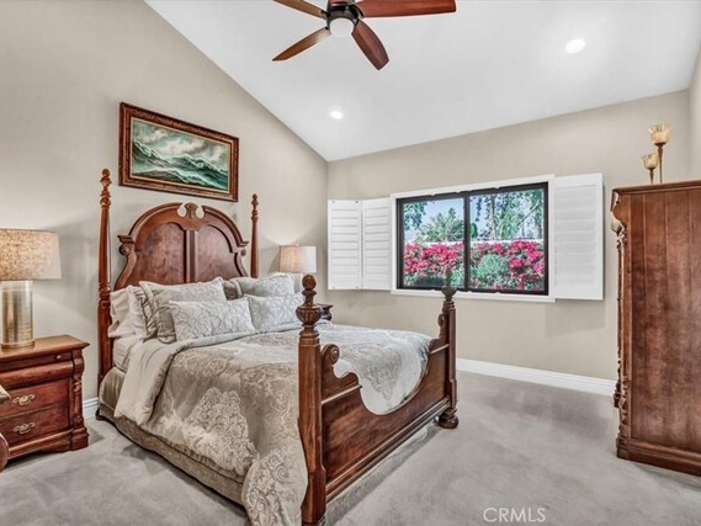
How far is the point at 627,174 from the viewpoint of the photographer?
3.70 meters

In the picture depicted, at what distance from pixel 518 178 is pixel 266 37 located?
2.91m

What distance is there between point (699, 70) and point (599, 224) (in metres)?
1.35

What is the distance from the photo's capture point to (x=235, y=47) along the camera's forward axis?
390cm

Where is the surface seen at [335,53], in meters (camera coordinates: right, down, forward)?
(-0.14, -2.00, 3.78)

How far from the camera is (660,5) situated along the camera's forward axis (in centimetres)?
285

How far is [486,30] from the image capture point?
325 cm

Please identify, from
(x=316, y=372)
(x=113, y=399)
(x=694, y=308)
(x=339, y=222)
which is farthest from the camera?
(x=339, y=222)

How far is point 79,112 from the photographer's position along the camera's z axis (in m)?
3.14

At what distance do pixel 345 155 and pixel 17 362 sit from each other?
421 centimetres

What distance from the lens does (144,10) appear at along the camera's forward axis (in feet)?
11.7

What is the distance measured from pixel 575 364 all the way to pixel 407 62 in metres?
3.34

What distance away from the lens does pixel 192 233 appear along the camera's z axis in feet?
12.5

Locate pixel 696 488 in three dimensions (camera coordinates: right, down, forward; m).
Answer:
(1.90, 1.24, 2.22)

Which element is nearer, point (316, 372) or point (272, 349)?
point (316, 372)

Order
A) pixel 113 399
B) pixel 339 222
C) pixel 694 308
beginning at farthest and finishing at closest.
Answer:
1. pixel 339 222
2. pixel 113 399
3. pixel 694 308

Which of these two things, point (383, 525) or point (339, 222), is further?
point (339, 222)

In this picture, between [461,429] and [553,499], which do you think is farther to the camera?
[461,429]

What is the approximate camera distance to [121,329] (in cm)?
309

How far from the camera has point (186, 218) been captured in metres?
3.78

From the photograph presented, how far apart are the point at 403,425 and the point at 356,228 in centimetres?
313

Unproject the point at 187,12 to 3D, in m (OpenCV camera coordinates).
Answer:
(-1.50, -2.31, 3.62)

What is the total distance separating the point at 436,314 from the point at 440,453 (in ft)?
7.60
